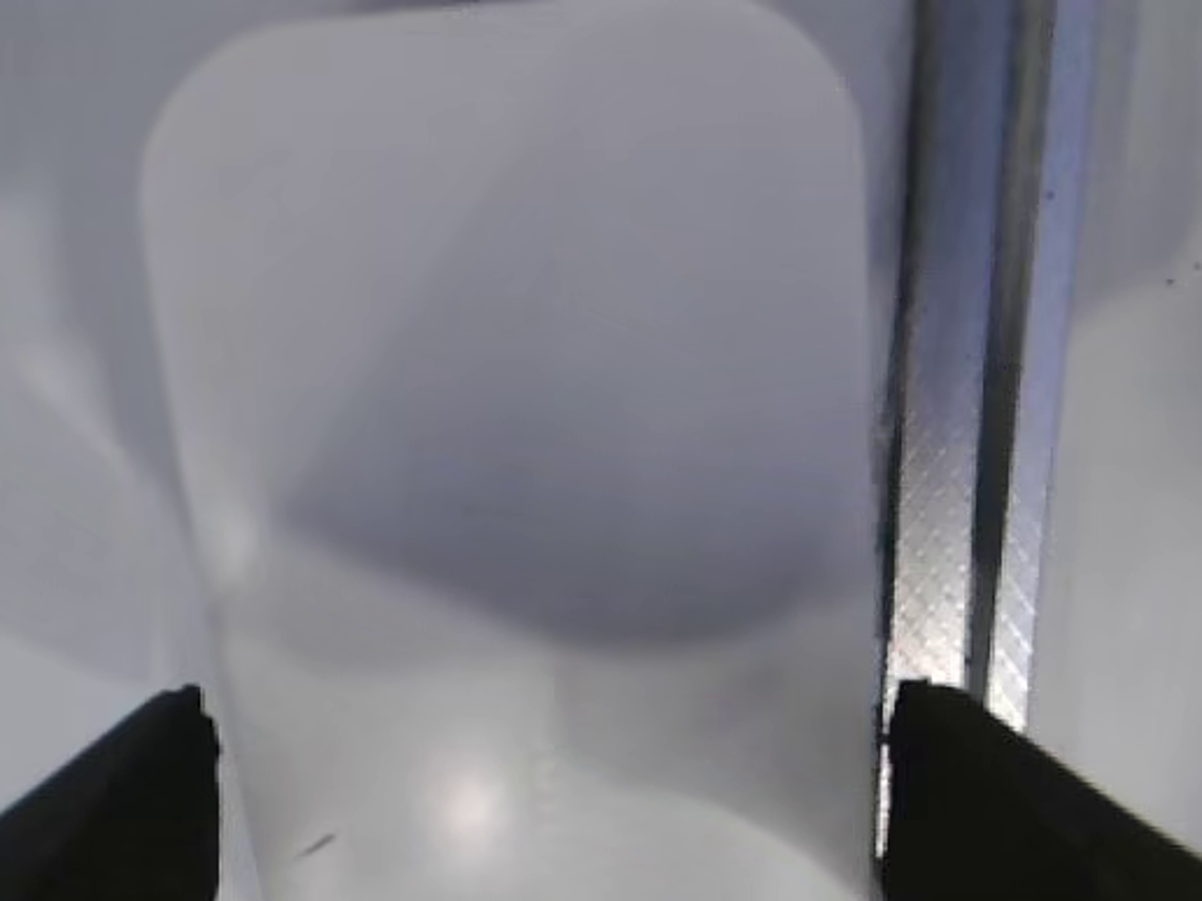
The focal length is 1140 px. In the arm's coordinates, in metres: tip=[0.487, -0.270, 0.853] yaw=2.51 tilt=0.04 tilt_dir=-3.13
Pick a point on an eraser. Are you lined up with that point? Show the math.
Eraser: at (511, 445)
Where the gripper would land: (537, 625)
Gap right in the image ≈ -0.003 m
Gap up in the image ≈ 0.025 m
Image right, in the arm's axes = (cos(yaw), sin(yaw)) = (cos(2.51), sin(2.51)) = (-0.807, 0.590)
Image up, in the arm's axes = (-sin(yaw), cos(yaw)) = (-0.590, -0.807)
Move = gap right * image right + gap up * image up = -0.003 * (-0.807, 0.590) + 0.025 * (-0.590, -0.807) = (-0.012, -0.022) m
Goal = tip + move = (0.487, -0.270) + (-0.012, -0.022) = (0.475, -0.292) m
Length of the move = sqrt((-0.012)^2 + (-0.022)^2) = 0.025 m
Lined up (within 0.02 m)? 0.025 >= 0.02, so no
